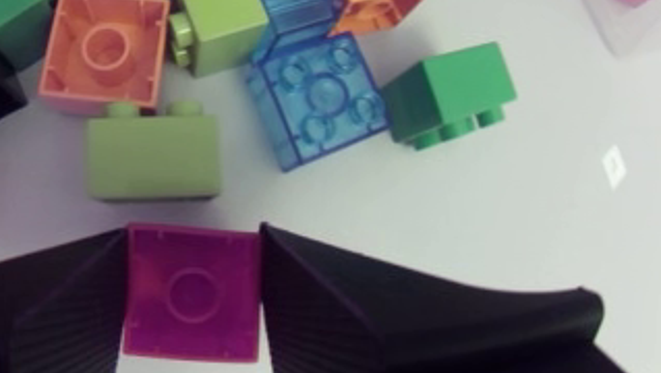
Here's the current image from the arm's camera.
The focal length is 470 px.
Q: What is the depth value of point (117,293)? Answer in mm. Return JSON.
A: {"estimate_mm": 85}
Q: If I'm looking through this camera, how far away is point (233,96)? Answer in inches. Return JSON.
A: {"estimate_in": 5.5}
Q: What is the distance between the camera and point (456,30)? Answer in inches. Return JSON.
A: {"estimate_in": 6.8}
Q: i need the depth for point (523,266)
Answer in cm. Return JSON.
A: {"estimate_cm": 17.2}
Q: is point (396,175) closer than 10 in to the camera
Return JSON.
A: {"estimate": true}
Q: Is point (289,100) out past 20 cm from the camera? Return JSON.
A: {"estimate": false}
